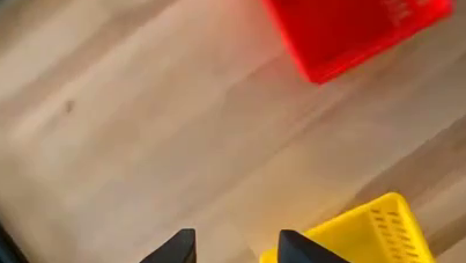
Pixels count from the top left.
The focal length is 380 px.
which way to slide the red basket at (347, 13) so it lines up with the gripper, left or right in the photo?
Left.

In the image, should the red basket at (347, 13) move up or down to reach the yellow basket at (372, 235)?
Down.

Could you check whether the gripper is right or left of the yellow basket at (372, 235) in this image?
Left.

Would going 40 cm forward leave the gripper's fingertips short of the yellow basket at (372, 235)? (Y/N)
N.

